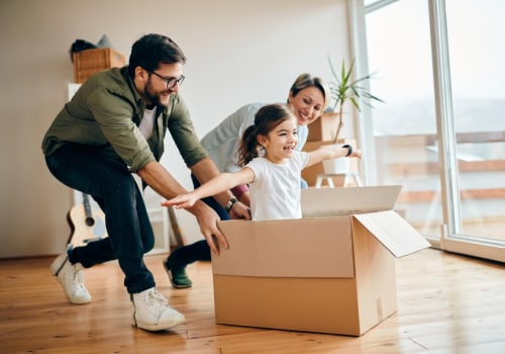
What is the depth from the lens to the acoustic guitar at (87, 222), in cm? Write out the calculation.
Opposite edges: (81, 193), (81, 245)
Physical span across the view ≈ 36.6 cm
Span in the image = 245 - 193 = 52 px
Focal length ≈ 530 px
Distance from the camera = focal length · physical span / span in the image = 530 · 36.6 / 52 = 373.0 cm
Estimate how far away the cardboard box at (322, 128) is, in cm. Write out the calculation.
Opposite edges: (308, 127), (337, 127)
Physical span across the view ≈ 20.1 cm
Span in the image = 337 - 308 = 29 px
Distance from the camera = focal length · physical span / span in the image = 530 · 20.1 / 29 = 367.3 cm
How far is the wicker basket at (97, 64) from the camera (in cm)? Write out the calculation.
Opposite edges: (73, 69), (124, 56)
Physical span across the view ≈ 37.7 cm
Span in the image = √((124 - 73)² + (69 - 56)²) = 53 px
Distance from the camera = focal length · physical span / span in the image = 530 · 37.7 / 53 = 377.0 cm
